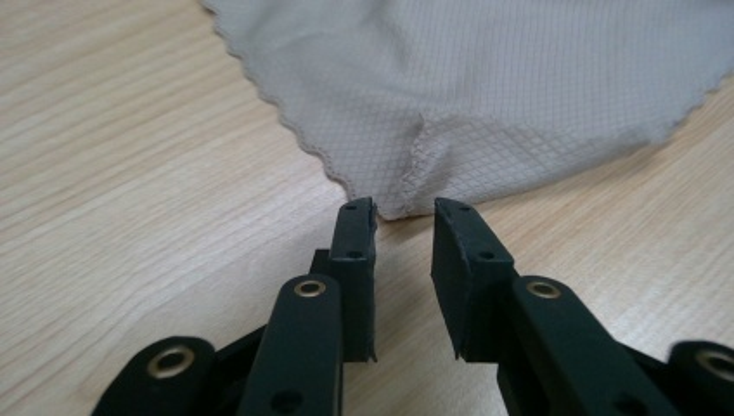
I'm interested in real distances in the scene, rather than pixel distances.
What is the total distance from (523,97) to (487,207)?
0.191 ft

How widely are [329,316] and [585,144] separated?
4.58 inches

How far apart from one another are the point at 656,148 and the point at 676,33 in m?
0.07

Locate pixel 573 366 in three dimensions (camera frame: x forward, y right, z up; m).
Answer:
(0.050, 0.028, -0.021)

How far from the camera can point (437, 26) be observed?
16.6cm

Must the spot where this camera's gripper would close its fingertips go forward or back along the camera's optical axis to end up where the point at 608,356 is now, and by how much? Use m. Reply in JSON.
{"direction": "back", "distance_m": 0.062}

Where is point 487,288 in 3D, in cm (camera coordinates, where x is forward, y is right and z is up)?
(7.1, 2.3, -1.5)

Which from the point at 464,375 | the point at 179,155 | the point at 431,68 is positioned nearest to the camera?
the point at 464,375

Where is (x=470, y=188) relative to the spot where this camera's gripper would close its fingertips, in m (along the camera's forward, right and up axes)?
(0.001, 0.022, 0.014)

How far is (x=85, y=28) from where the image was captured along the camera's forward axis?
0.505 ft

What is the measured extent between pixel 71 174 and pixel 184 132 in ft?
0.13

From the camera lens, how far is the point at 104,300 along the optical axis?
0.11 metres

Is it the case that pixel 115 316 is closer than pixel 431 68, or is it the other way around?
pixel 115 316

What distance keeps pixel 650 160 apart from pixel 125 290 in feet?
0.62

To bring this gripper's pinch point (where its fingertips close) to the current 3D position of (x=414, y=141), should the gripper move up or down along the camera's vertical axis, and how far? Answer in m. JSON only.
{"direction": "up", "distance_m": 0.032}

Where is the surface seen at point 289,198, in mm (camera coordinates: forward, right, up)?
(127, -26, 3)

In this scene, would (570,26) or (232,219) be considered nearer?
(232,219)

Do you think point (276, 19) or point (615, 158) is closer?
point (615, 158)

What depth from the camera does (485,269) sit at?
0.231ft

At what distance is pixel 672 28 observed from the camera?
17.4 centimetres

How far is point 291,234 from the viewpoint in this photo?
0.12m

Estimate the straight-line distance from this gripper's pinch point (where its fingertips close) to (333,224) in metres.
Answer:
0.02

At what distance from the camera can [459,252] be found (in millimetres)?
76

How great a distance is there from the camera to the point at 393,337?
4.36 inches

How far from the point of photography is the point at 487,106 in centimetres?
14.8

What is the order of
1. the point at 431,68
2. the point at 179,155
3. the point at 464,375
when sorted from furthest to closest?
the point at 431,68 > the point at 179,155 > the point at 464,375

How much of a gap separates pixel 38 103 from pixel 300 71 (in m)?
0.10
